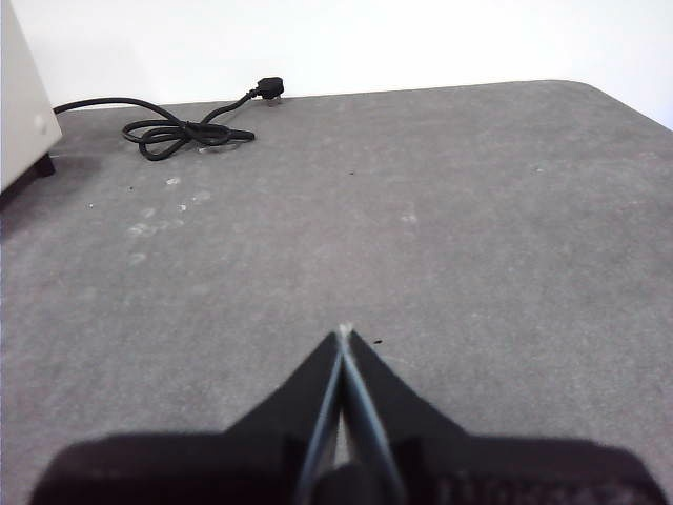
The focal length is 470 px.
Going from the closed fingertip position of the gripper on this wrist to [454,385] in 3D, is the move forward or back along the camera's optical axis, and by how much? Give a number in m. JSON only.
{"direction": "forward", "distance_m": 0.132}

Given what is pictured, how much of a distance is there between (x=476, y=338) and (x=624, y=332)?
0.09 m

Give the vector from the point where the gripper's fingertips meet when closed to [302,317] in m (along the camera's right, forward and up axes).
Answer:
(-0.028, 0.181, -0.018)

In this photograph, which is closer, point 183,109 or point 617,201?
point 617,201

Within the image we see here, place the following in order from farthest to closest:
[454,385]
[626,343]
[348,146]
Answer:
[348,146] → [626,343] → [454,385]

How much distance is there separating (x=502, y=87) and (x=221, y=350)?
627 millimetres

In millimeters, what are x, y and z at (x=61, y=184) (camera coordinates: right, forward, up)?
(-294, 495, 69)

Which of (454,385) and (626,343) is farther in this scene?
(626,343)

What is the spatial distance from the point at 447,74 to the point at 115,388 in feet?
2.09

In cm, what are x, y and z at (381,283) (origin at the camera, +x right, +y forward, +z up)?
(2.6, 34.3, -2.4)

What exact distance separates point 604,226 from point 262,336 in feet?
0.96

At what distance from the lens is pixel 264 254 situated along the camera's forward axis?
0.38m

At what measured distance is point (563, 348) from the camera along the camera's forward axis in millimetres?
286

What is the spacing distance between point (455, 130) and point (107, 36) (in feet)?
1.63

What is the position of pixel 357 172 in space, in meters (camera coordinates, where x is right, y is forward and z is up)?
(0.013, 0.501, 0.084)

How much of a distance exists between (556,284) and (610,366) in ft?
0.24

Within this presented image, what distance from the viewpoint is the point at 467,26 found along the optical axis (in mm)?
683

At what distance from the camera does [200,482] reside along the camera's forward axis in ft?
0.17

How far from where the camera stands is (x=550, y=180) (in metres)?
0.47

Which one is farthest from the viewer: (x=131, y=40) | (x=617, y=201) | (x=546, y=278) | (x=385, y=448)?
(x=131, y=40)

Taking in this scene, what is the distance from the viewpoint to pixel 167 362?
285 mm

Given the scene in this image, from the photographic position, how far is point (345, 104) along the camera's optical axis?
27.33 inches

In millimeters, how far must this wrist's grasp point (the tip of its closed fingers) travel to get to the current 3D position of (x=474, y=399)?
152

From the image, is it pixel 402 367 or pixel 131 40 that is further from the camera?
pixel 131 40

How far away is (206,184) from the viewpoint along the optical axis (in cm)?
48.9

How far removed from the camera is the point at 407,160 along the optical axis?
1.705 feet

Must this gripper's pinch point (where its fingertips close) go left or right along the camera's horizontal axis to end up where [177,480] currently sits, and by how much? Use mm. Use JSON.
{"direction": "left", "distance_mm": 18}
